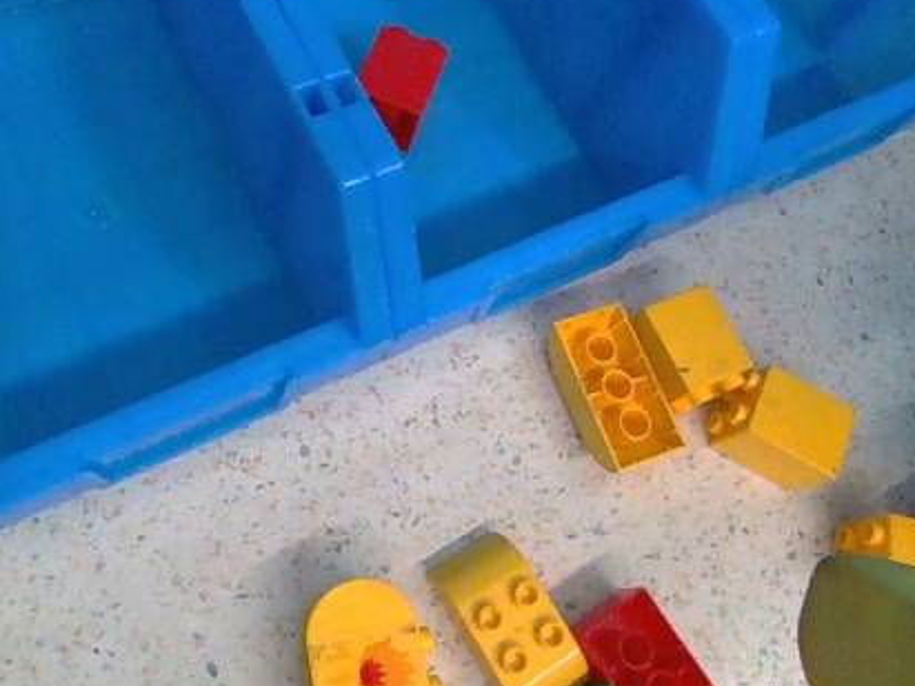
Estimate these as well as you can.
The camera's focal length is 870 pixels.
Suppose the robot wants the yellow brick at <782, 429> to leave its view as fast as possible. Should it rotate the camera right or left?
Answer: left
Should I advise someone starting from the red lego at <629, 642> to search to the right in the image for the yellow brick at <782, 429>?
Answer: yes
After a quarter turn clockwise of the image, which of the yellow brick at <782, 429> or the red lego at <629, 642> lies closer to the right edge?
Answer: the yellow brick
